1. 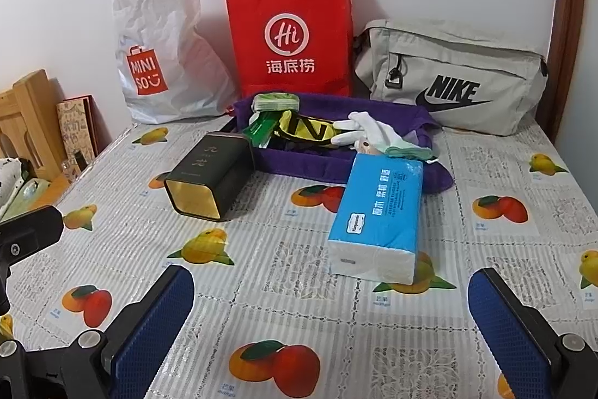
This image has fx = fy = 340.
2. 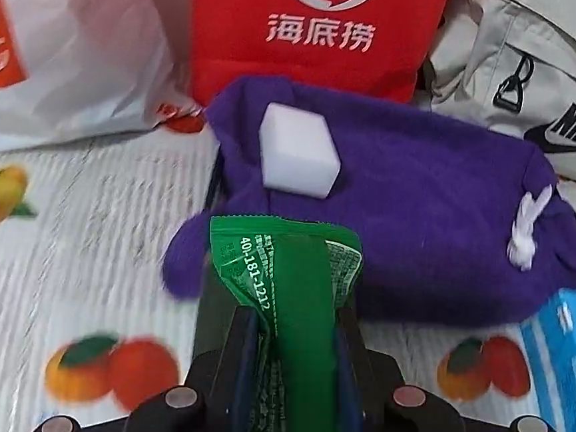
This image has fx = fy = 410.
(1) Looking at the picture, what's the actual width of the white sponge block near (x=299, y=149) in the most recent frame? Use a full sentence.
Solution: The white sponge block near (x=299, y=149) in the most recent frame is approximately 6.2 centimetres in width.
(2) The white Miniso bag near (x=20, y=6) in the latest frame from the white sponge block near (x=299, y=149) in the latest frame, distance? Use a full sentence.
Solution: The Euclidean distance from the white Miniso bag near (x=20, y=6) in the latest frame to the white sponge block near (x=299, y=149) in the latest frame measures 22.1 centimetres.
